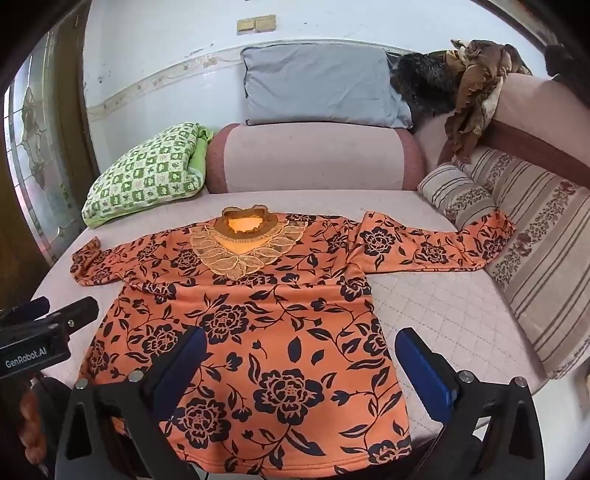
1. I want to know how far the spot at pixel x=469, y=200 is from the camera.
17.1 in.
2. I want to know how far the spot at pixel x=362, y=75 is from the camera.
24.9 in.
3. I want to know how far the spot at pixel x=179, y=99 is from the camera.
31.6 in.
